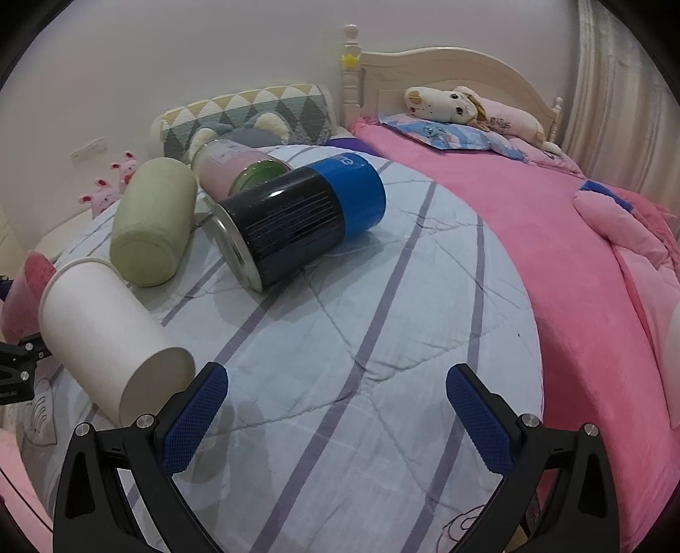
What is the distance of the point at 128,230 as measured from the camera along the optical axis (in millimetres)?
137

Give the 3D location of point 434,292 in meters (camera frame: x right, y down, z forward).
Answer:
(0.065, 0.001, 0.164)

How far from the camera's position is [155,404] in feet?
0.292

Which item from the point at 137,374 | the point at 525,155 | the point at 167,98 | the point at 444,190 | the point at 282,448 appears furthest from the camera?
the point at 525,155

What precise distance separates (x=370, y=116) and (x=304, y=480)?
4.269ft

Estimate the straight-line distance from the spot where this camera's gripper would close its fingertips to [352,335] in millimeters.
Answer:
21

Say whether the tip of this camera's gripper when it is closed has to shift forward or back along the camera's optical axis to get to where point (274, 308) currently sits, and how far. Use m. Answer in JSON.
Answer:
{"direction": "forward", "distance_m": 0.030}

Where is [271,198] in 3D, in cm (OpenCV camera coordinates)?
(-3.6, -5.3, 14.0)

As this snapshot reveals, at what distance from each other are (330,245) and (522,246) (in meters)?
0.512

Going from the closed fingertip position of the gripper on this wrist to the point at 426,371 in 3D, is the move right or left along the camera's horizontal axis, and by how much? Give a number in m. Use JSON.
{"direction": "right", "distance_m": 0.046}

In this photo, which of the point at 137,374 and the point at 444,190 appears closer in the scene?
the point at 137,374

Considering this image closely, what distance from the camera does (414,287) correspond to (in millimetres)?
167

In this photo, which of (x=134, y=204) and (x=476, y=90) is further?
(x=476, y=90)

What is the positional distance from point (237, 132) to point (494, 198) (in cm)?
81.9

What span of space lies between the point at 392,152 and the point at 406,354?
830 millimetres

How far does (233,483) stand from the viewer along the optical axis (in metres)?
0.089

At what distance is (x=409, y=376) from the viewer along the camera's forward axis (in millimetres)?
126

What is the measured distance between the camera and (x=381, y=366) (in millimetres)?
131

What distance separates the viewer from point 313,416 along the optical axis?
11.5cm

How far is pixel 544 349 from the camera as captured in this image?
34.2 cm

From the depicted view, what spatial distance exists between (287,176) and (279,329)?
93 millimetres

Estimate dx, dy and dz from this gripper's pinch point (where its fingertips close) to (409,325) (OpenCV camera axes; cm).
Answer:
(4.2, -1.7, 1.8)

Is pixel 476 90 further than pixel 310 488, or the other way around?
pixel 476 90

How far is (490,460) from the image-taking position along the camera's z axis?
6.2 cm

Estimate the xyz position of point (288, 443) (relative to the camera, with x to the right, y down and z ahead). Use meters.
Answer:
(-0.021, 0.070, 0.105)

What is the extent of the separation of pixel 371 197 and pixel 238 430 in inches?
6.38

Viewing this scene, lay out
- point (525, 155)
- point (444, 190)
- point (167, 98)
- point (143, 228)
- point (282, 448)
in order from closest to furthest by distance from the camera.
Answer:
point (282, 448) < point (143, 228) < point (444, 190) < point (167, 98) < point (525, 155)
